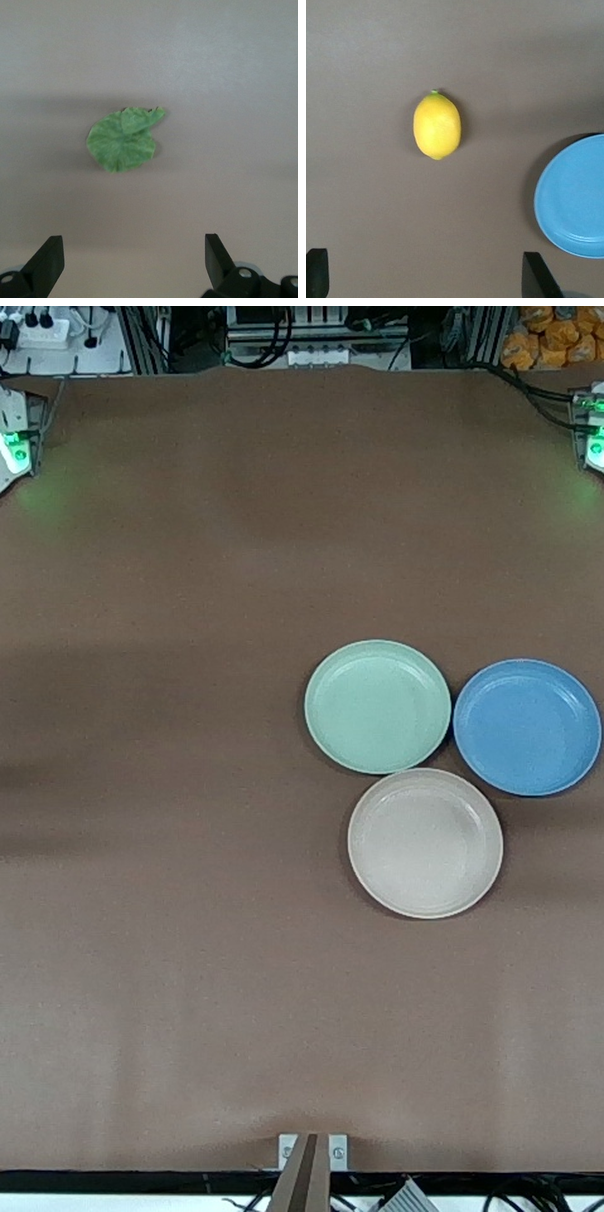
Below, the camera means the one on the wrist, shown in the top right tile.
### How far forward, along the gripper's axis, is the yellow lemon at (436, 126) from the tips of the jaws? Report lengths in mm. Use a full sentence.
Looking down the gripper's axis, the fingertips are behind the yellow lemon at (436, 126) by 259 millimeters.

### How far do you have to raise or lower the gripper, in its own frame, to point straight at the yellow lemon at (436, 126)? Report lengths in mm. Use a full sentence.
For the arm to point straight at the yellow lemon at (436, 126), its up/down shift in the gripper's own frame is 61 millimeters up.

